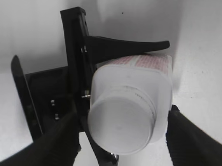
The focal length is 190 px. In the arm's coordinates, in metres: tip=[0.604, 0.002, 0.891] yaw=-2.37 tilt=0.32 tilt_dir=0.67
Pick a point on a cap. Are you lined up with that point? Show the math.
Cap: pixel (122, 124)
Where the gripper would land: (123, 125)
Error right in the picture: about 0.004 m
Error up in the picture: about 0.010 m
Picture right, in the arm's axes = (cos(yaw), sin(yaw)) = (cos(-2.37), sin(-2.37)) = (-0.717, -0.697)
Picture up, in the arm's axes = (-sin(yaw), cos(yaw)) = (0.697, -0.717)
Move = error right * picture right + error up * picture up = 0.004 * (-0.717, -0.697) + 0.010 * (0.697, -0.717) = (0.004, -0.010) m
Goal = tip + move = (0.604, 0.002) + (0.004, -0.010) = (0.608, -0.008) m
Distance to move = sqrt(0.004^2 + (-0.010)^2) = 0.011 m
Lined up (within 0.02 m)? 0.011 < 0.02, so yes
